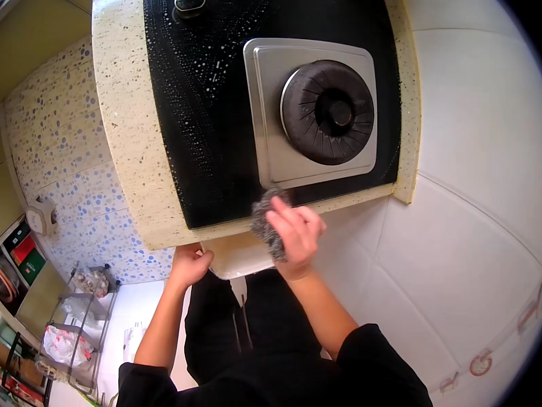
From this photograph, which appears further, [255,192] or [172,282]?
[172,282]

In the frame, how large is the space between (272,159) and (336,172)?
0.392 ft

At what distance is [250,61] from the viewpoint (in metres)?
0.236

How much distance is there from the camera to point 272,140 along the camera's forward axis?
0.295 metres

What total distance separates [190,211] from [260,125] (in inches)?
6.57

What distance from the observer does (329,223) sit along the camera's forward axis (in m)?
0.719

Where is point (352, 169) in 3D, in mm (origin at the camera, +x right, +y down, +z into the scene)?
(150, -60, 358)

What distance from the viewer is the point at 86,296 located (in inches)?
31.21

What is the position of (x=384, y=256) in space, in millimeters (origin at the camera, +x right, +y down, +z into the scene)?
(330, 151, 522)

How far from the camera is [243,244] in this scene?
1.823 ft

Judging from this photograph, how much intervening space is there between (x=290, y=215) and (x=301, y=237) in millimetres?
39

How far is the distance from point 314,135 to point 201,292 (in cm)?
65.8

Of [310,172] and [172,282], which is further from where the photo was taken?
[172,282]

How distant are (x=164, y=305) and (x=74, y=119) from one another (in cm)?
118.0

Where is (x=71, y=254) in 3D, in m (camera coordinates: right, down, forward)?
(-1.414, 0.389, 0.958)

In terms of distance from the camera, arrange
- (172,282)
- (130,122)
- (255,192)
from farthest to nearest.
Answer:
1. (172,282)
2. (255,192)
3. (130,122)

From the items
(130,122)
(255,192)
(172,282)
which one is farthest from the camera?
(172,282)

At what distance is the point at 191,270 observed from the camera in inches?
15.21

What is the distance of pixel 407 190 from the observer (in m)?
0.393

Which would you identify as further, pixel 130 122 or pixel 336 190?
pixel 336 190

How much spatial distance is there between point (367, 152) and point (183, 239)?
36.8cm

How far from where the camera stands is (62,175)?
2.535 feet

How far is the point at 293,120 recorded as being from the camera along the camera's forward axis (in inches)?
10.18
